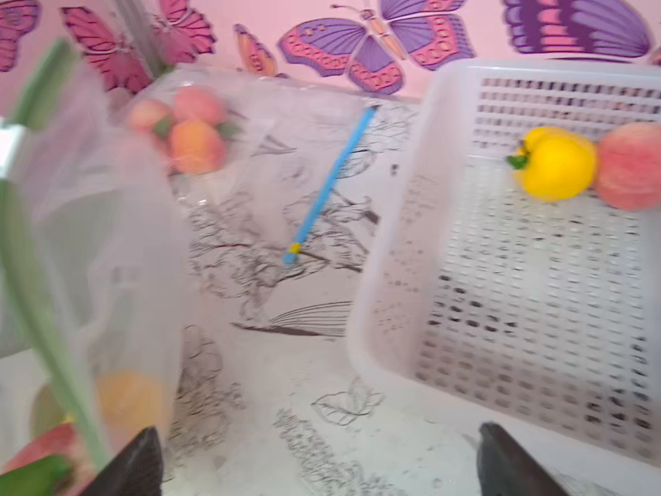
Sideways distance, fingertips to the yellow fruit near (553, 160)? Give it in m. right by 0.221 m
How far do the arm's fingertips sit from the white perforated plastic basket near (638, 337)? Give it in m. 0.360 m
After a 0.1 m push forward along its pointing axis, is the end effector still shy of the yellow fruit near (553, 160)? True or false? true
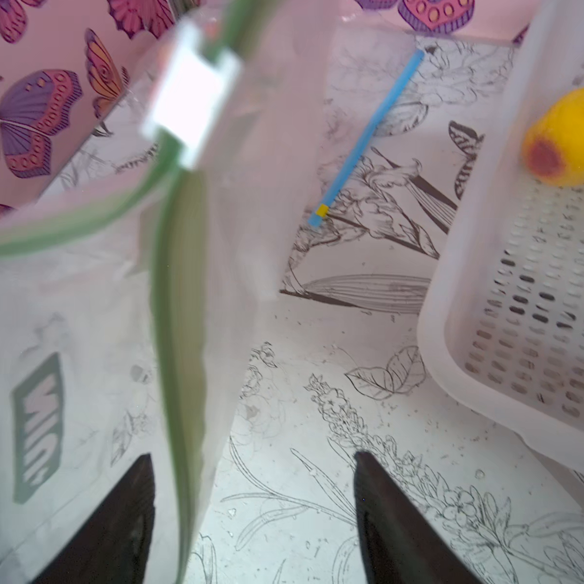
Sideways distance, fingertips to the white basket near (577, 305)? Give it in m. right by 0.258 m
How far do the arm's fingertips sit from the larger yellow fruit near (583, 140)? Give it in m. 0.333 m
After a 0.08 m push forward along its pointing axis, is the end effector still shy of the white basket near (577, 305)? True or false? true
